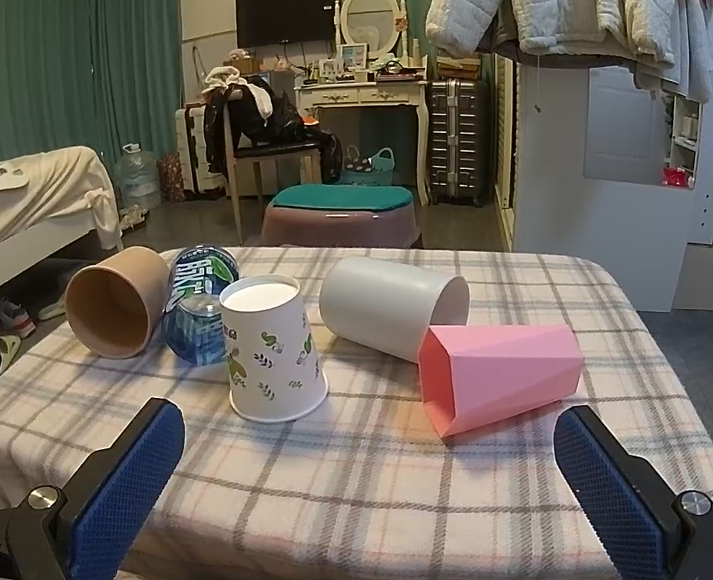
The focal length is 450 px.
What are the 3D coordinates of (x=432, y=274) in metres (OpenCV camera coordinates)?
(0.054, -0.011, 0.311)

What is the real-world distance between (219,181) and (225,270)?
2641 mm

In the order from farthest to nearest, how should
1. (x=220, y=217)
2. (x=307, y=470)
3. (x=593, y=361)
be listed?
(x=220, y=217), (x=593, y=361), (x=307, y=470)

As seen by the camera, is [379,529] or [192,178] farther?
[192,178]

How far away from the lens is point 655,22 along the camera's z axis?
70.0cm

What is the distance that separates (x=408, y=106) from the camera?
7.819ft

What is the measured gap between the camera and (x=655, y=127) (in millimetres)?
2487

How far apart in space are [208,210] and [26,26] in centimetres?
216.0

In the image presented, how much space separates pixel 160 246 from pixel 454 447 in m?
2.16

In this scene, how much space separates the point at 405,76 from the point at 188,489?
2.36 metres

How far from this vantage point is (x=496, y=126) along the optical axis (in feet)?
7.22

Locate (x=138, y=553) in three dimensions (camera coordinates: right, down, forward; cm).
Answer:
(-15.0, 18.0, 23.8)

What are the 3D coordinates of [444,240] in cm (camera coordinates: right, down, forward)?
(40.0, -22.7, 200.2)

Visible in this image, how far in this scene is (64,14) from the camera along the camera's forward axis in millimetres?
2502

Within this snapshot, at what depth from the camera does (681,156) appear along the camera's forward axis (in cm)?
228.5

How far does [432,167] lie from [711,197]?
5.048ft

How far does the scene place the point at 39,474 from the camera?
0.777 feet

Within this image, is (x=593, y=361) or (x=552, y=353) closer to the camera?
(x=552, y=353)

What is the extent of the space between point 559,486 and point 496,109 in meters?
2.32

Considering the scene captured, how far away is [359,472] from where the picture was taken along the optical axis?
0.24 metres

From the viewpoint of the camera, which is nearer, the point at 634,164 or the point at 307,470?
the point at 307,470

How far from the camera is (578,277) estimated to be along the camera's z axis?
439 mm

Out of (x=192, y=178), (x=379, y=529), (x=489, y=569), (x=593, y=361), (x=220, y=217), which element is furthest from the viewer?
(x=192, y=178)
